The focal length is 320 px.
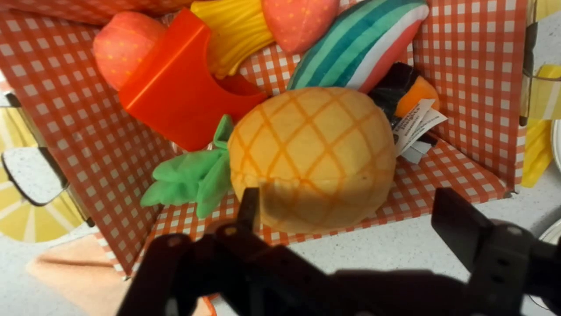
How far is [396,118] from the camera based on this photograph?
21.2 centimetres

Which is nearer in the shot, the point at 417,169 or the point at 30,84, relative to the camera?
the point at 30,84

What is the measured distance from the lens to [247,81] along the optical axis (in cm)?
24.1

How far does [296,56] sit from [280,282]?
0.191 meters

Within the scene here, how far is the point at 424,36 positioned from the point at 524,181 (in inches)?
6.64

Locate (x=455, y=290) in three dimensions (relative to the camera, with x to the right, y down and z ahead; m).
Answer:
(0.048, 0.036, 0.088)

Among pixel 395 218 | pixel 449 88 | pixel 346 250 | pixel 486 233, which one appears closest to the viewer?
pixel 486 233

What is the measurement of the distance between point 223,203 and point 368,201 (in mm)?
99

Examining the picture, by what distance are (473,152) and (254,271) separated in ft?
0.590

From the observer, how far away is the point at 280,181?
15.6 cm

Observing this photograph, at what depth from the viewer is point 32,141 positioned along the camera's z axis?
0.540ft

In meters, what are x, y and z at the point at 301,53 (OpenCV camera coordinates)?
(0.015, -0.078, 0.238)

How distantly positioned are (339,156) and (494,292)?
0.274 feet

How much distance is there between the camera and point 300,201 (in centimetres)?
15.6

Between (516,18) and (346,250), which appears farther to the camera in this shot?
(346,250)

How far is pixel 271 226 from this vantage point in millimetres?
175

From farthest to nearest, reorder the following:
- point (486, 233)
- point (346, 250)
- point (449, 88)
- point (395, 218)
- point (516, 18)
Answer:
point (346, 250) → point (449, 88) → point (395, 218) → point (516, 18) → point (486, 233)

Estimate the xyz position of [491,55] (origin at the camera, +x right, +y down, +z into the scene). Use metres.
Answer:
(0.115, -0.056, 0.176)

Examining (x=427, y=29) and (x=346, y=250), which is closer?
(x=427, y=29)

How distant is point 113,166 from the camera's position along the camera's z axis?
0.668ft

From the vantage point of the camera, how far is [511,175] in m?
0.186

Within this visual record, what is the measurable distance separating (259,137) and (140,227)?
11.2cm

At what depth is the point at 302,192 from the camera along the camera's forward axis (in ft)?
0.506
